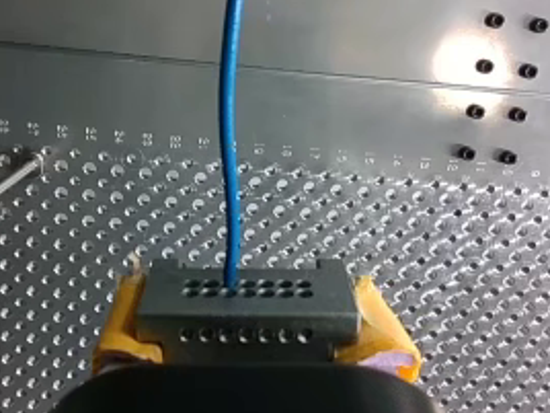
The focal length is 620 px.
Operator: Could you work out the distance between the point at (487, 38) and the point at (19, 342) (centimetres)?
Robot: About 40.9 cm apart.
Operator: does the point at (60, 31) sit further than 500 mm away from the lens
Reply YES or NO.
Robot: NO
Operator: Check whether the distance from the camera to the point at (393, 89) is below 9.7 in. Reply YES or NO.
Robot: NO
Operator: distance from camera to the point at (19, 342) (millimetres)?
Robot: Estimated at 473 mm.
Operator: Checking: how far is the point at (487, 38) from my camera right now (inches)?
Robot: About 16.8 in.
